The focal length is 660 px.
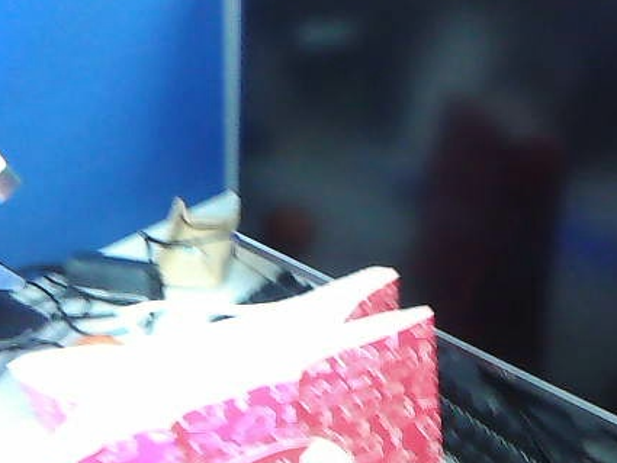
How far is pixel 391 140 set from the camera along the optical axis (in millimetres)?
548

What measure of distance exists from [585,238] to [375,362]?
0.633 ft

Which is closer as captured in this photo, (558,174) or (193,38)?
(558,174)

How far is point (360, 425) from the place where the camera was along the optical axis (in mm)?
436

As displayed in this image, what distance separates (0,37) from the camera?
0.686m

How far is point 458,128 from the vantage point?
1.662ft

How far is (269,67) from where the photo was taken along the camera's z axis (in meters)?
0.591

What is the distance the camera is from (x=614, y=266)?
18.98 inches

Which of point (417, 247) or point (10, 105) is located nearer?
point (417, 247)

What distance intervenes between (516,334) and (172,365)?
0.306 metres

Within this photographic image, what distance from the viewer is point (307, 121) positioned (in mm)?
593

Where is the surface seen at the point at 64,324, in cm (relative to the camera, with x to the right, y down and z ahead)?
(-29.3, 11.2, 79.8)

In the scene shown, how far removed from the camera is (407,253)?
59.2 cm

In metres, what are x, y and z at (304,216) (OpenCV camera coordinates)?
(-0.004, -0.014, 0.649)

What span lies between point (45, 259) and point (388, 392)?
0.584 metres

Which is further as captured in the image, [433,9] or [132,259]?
[132,259]

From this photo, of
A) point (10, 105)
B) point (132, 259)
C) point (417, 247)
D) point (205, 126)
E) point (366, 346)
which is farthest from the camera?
point (205, 126)

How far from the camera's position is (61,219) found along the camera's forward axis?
2.787ft

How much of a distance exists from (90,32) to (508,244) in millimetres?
530

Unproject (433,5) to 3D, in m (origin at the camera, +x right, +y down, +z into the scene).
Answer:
(0.090, -0.164, 0.475)

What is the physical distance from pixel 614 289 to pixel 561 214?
0.068 m

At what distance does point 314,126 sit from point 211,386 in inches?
11.14

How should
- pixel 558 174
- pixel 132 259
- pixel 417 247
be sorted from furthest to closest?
pixel 132 259
pixel 417 247
pixel 558 174
